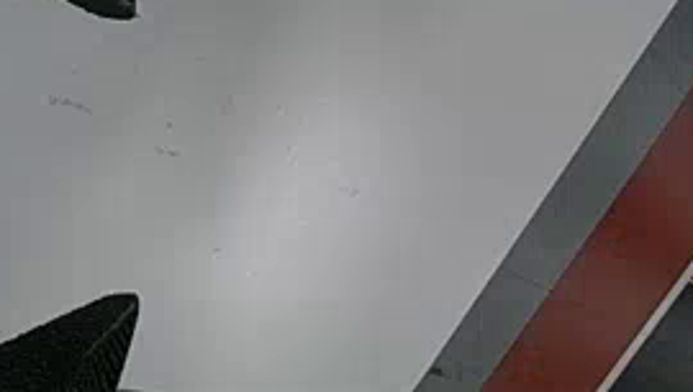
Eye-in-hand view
What distance is the surface at (26,101) from the camera at in millimetres? Roughly is fine.
228 millimetres
How much further from the lens than the surface at (11,298) is the surface at (424,188) in millimetres? Roughly is fine.
87 millimetres
Say which is nearer to the lens: the surface at (601,365) or the surface at (517,331).
the surface at (517,331)
From where this photo was taken, how far away is the surface at (322,357) in millimetres? Roughly is fine.
381 millimetres
Estimate depth: the surface at (545,390). Answer in millimetres. Roughly is fine.
2331 millimetres
